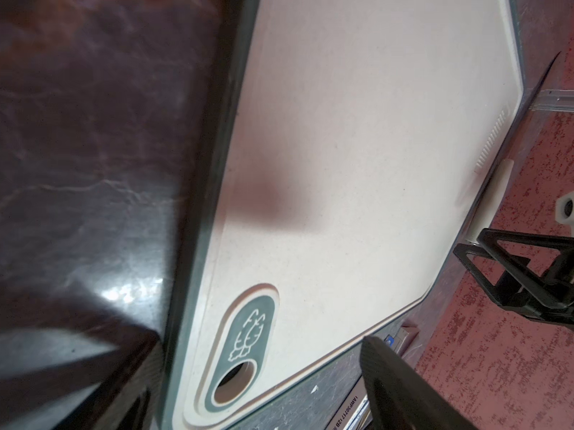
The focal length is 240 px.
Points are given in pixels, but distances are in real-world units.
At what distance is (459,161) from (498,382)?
0.698 m

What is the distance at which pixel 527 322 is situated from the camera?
2.070 ft

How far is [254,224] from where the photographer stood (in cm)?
9.6

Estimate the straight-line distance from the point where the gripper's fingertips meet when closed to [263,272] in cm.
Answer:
2.9

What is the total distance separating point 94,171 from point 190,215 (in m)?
0.030

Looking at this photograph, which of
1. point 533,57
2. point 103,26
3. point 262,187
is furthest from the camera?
point 533,57

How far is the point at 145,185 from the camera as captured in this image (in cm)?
6.8

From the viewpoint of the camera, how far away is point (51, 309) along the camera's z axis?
6.2cm

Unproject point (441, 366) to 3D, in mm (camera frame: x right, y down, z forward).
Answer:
(427, 397, 725)

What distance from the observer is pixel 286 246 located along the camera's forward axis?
0.372 feet

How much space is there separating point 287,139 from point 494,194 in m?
0.458

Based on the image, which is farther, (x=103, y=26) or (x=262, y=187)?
(x=262, y=187)

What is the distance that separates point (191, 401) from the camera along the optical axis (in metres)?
0.106

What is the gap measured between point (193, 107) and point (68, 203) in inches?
1.63

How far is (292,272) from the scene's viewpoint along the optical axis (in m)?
0.123

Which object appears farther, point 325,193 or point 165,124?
point 325,193

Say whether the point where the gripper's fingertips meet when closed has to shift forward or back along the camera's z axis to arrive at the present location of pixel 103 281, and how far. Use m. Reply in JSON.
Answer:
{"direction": "back", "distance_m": 0.026}

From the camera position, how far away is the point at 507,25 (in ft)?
0.630

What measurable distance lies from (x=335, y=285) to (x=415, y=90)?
112mm

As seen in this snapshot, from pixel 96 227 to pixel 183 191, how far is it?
2.6 cm

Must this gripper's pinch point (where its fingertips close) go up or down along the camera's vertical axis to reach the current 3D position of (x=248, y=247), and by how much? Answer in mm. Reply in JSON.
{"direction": "up", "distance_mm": 37}

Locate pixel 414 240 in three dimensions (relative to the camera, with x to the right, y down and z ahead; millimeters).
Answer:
(119, 22, 242)

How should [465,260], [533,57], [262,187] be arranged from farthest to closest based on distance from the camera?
[465,260], [533,57], [262,187]

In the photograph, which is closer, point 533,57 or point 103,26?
point 103,26

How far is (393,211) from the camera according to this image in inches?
6.83

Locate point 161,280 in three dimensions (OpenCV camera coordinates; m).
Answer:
(-0.045, 0.022, 0.083)

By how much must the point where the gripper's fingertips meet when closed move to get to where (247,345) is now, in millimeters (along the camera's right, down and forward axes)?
(-10, 11, 24)
